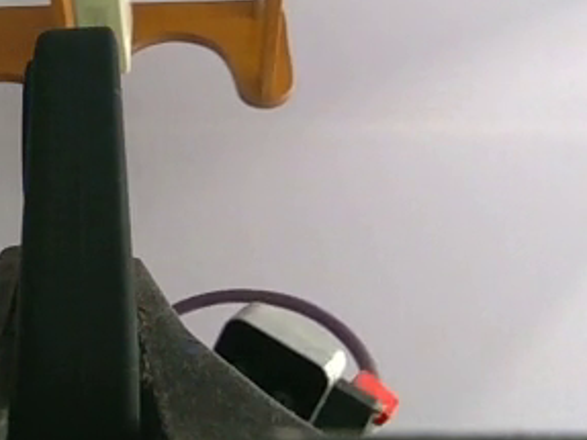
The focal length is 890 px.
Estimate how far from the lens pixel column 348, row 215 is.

89.1 centimeters.

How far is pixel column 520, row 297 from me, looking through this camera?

89.3 centimeters.

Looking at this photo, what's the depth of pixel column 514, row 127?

93.1 centimeters.

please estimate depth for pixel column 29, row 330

9.0 centimeters.

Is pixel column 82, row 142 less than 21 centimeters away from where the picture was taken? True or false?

True.

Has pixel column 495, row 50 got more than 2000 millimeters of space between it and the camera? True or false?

False.

